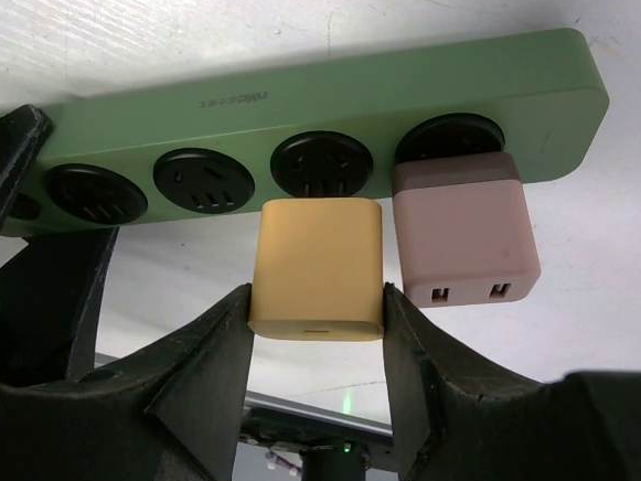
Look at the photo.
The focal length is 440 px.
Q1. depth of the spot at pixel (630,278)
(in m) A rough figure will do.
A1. 0.24 m.

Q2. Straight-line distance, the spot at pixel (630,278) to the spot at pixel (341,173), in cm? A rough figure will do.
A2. 20 cm.

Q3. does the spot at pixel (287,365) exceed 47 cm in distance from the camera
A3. No.

